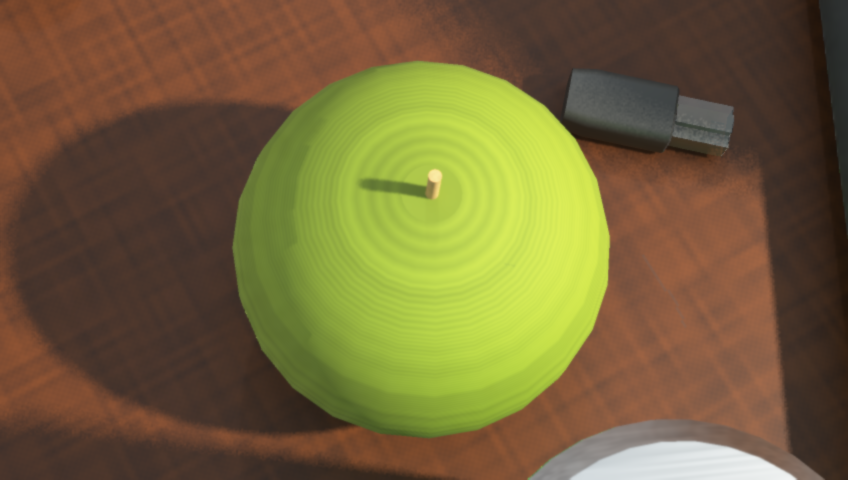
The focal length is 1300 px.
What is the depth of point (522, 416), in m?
0.32
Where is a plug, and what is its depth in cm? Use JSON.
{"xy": [643, 114], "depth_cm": 33.2}
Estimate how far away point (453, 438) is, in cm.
31.8
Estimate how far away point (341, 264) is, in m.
0.25
